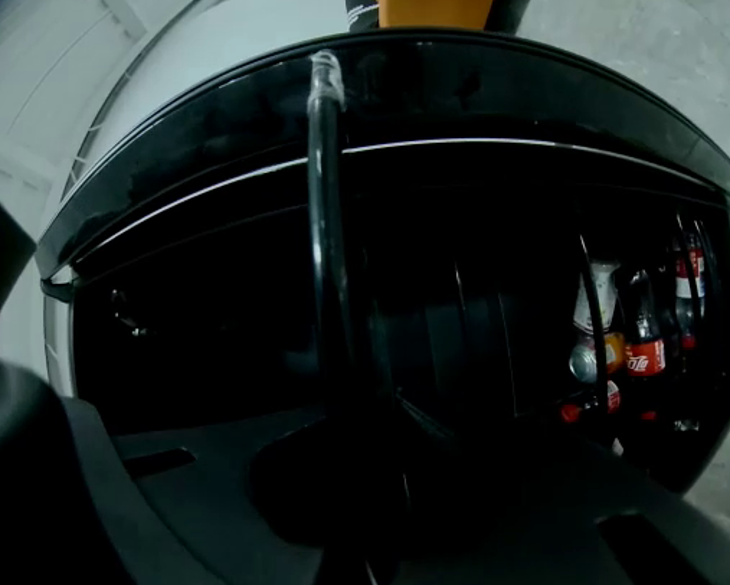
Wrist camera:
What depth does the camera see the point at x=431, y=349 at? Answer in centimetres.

36.2

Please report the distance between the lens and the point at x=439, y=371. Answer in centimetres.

35.5

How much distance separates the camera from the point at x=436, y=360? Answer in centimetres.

35.8

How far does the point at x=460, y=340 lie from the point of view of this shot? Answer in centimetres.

35.5

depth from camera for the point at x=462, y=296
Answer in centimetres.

35.8

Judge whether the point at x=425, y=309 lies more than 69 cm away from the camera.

no

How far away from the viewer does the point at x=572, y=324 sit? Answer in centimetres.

29.5

